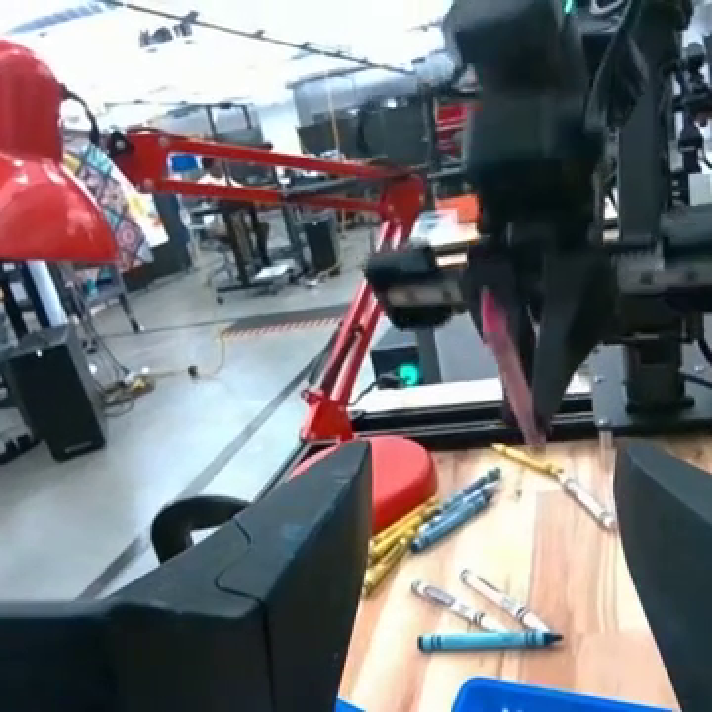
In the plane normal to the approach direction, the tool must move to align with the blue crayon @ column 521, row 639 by 40 millimetres right and 245 millimetres down.
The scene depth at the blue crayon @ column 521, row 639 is 400 millimetres.
